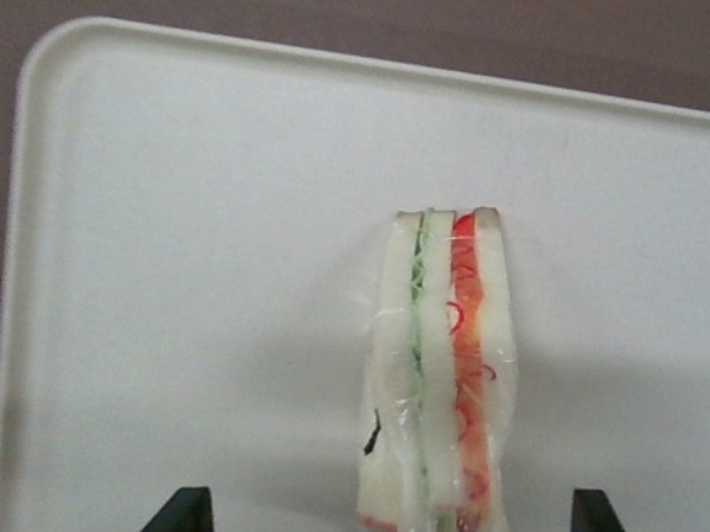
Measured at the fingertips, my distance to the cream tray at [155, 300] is 7.0 inches.
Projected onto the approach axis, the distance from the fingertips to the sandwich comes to 2.7 inches.
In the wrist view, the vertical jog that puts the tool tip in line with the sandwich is 0.3 inches up.
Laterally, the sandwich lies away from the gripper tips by 0.4 inches right.
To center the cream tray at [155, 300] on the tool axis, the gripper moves 4.6 inches left and 1.1 inches up.
